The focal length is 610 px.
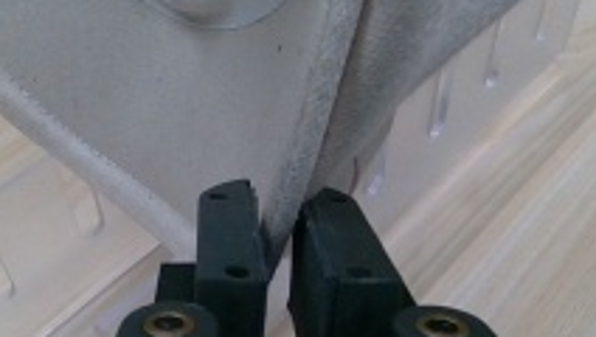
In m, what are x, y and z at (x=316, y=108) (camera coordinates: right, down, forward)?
(0.002, -0.009, 0.097)

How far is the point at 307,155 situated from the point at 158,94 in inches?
3.19

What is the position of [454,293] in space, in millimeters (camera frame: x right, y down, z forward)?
(56, 46, 224)

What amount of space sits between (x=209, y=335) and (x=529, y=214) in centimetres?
20.5

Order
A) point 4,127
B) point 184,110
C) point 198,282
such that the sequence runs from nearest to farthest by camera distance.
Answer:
point 198,282
point 184,110
point 4,127

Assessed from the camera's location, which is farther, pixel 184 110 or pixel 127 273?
pixel 127 273

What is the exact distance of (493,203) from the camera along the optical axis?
0.254m

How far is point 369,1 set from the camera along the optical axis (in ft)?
0.297

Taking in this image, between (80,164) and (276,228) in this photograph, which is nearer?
(276,228)

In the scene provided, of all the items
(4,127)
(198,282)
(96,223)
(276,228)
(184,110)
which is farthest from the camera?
(4,127)

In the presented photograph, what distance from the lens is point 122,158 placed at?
17.8 centimetres

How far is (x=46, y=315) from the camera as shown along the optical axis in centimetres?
21.2

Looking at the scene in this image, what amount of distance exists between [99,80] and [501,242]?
0.159m

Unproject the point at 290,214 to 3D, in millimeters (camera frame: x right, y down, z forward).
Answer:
(-1, 8, 108)

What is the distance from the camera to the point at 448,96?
0.786 feet

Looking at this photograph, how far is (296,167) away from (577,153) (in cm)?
20.8

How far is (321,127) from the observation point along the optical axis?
99 millimetres

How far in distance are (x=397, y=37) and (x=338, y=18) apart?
1.2 centimetres

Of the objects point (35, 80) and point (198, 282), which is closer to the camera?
point (198, 282)

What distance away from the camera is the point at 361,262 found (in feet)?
0.282

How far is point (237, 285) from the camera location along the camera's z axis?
3.18 inches

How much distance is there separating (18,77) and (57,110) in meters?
0.015

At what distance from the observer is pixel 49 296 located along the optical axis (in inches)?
8.19
